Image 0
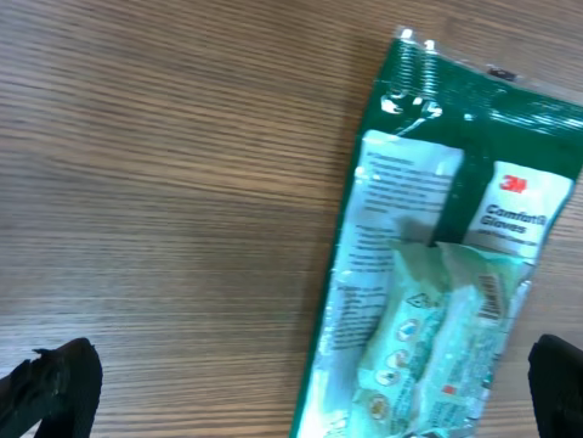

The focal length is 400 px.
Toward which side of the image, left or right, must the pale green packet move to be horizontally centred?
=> Left.
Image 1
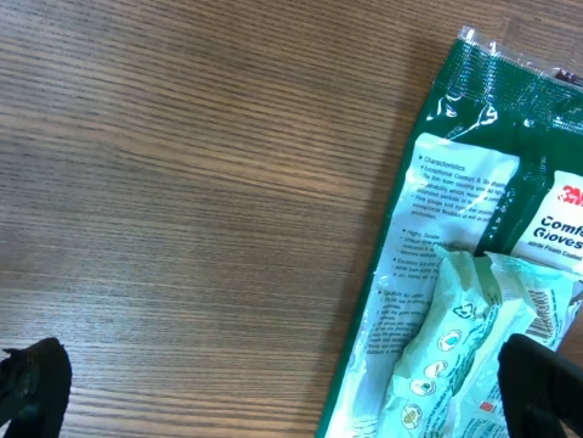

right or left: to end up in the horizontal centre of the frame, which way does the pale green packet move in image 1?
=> Left.
